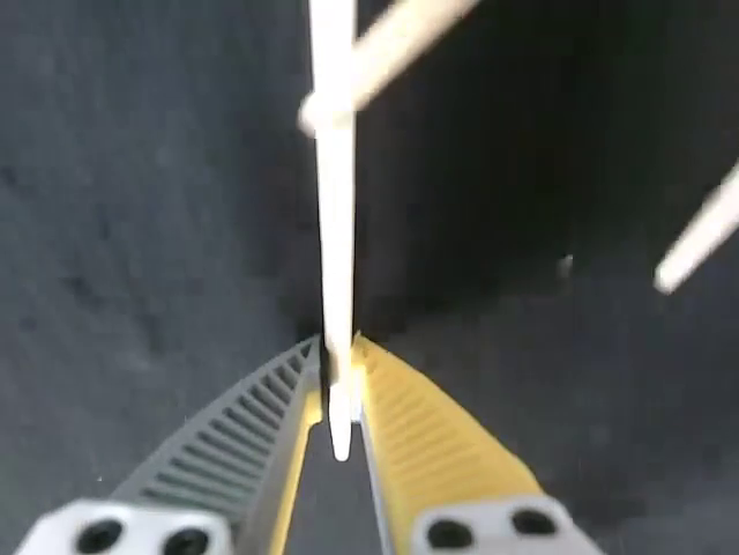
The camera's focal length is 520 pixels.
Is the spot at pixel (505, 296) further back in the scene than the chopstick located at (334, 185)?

yes

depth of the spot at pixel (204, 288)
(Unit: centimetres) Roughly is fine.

11 cm

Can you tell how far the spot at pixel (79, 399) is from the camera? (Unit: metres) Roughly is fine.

0.13 m

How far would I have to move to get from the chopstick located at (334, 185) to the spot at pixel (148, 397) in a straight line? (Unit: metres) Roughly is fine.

0.08 m

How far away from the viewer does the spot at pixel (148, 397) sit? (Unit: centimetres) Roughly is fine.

13 cm

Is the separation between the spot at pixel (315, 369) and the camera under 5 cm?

no

